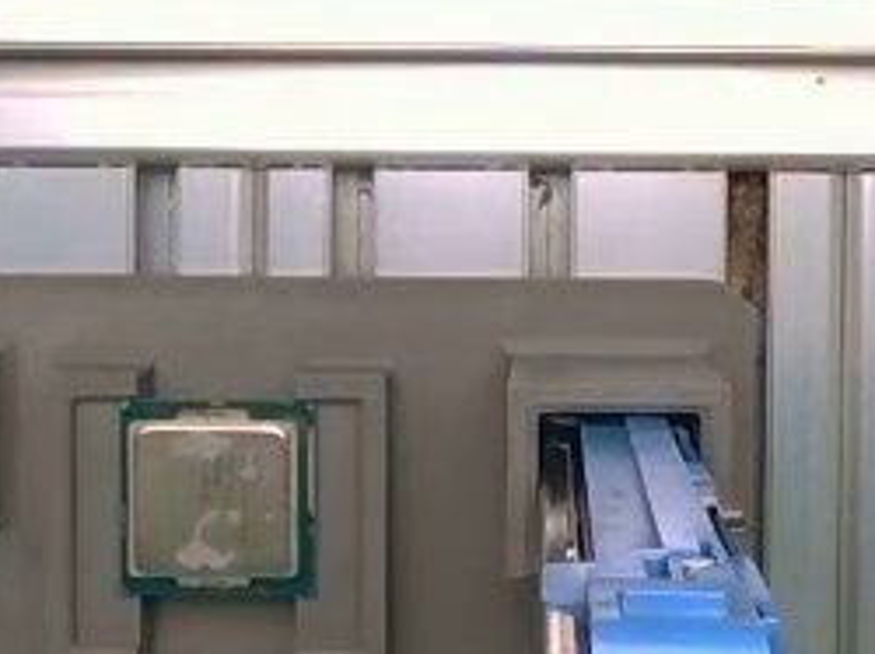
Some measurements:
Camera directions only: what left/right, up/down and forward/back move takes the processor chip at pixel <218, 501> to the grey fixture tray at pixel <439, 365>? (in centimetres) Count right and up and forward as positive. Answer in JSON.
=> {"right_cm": 4.1, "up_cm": 2.4, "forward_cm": 1.2}
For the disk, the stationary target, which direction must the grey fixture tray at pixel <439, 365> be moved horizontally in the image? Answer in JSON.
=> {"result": "right"}
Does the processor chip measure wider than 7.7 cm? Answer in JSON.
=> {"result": false}
